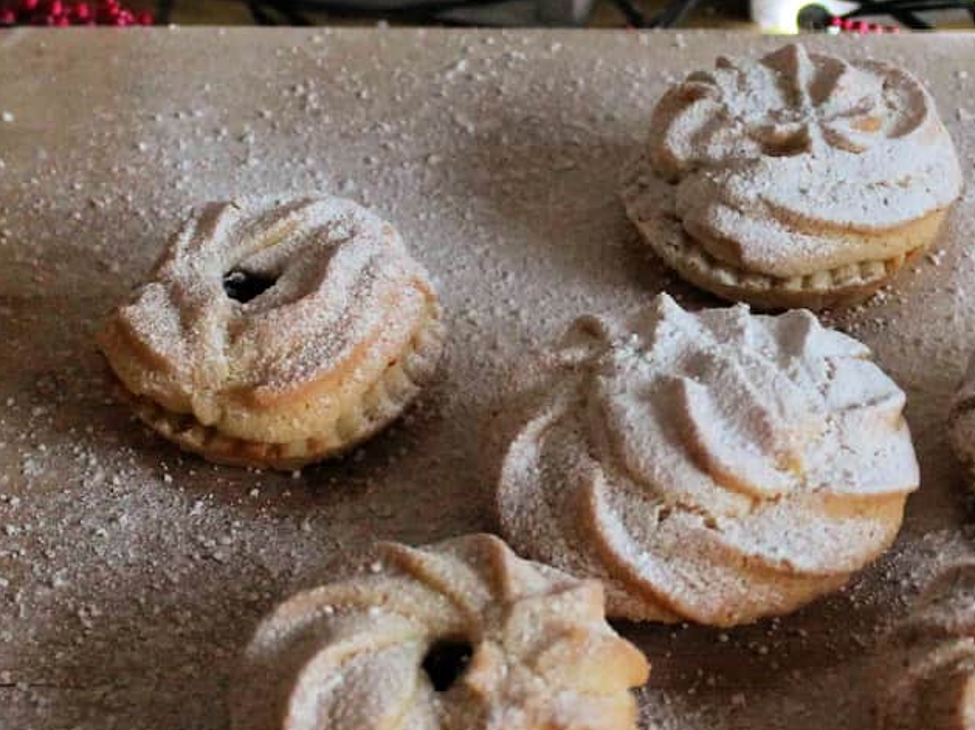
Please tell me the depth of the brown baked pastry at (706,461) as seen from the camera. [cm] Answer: 50.8
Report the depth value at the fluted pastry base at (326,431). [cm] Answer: 54.1
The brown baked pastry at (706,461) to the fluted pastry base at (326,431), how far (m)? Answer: 0.077
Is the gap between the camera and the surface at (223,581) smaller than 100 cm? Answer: yes
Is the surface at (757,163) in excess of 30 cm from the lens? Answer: yes
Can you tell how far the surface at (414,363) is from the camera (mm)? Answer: 556
